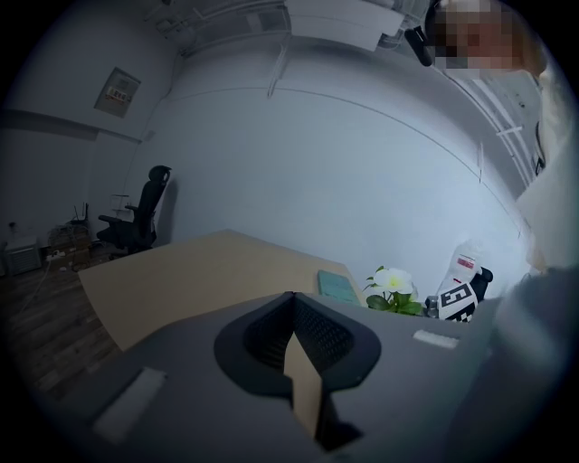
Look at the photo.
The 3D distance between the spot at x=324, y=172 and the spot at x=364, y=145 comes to 400mm.
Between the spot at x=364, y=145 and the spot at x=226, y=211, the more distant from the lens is the spot at x=226, y=211.
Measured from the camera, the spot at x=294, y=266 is 755mm away.
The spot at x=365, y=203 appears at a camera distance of 957mm.
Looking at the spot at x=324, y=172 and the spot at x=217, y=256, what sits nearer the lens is the spot at x=217, y=256.
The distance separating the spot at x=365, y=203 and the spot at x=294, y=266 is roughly 715mm.
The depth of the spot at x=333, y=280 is 613mm.
